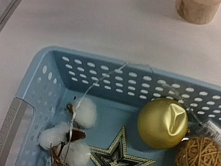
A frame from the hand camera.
estimated depth of the basket @ column 103, row 68: 8 inches
estimated depth of the cotton ornament @ column 67, row 140: 9 inches
estimated depth of the gold star @ column 116, row 164: 9 inches
estimated depth of the spot at column 63, row 60: 9 inches
estimated depth of the twine ball @ column 199, row 160: 7 inches
estimated depth of the spot at column 176, row 13: 13 inches
